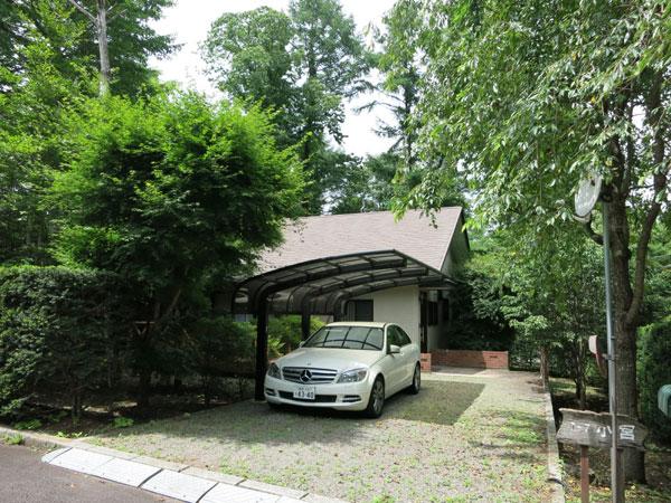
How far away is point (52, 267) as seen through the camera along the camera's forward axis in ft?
22.5

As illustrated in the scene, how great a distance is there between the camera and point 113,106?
7.68 m

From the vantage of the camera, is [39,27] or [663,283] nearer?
[663,283]

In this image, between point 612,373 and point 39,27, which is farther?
point 39,27

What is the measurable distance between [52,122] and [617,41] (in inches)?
492

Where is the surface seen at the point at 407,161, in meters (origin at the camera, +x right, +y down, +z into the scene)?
(1.20, -1.49, 7.70)

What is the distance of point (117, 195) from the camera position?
24.0ft

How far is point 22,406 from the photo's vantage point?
273 inches

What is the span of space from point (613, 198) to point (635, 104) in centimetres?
174

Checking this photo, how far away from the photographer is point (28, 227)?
1239 centimetres

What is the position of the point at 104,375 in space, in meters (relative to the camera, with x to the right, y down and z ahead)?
(-3.57, 1.91, 7.16)

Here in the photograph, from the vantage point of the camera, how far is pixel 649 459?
7320 millimetres

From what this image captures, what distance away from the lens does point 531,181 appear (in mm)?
5195

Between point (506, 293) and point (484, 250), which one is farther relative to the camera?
point (484, 250)

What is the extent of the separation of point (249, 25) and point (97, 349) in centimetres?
2912

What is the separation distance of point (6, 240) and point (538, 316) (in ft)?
45.5

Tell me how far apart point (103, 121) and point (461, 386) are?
998cm

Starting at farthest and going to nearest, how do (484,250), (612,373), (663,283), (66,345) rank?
(484,250) > (663,283) > (66,345) > (612,373)

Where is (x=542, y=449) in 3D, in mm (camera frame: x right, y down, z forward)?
(2860, 2736, 6395)

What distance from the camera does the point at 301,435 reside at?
673 cm

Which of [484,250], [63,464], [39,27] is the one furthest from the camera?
[484,250]

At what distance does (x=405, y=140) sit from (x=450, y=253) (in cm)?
1135

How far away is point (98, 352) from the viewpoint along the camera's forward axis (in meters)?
7.10
